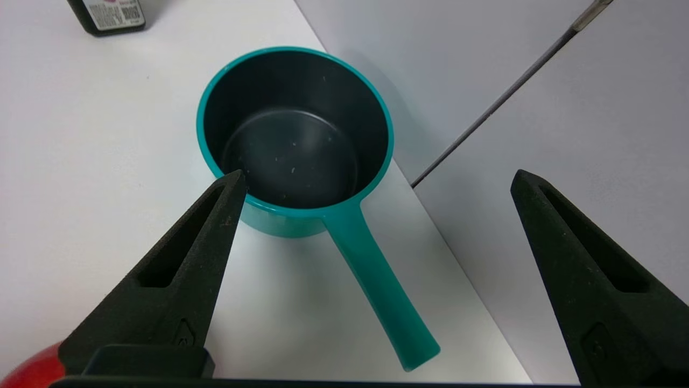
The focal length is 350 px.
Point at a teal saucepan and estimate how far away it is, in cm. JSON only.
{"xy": [295, 124], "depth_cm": 27.4}
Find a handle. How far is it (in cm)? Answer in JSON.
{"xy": [415, 344], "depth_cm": 15.5}
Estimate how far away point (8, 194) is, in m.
0.213
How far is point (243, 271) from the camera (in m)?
0.230
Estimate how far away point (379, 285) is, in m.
0.173
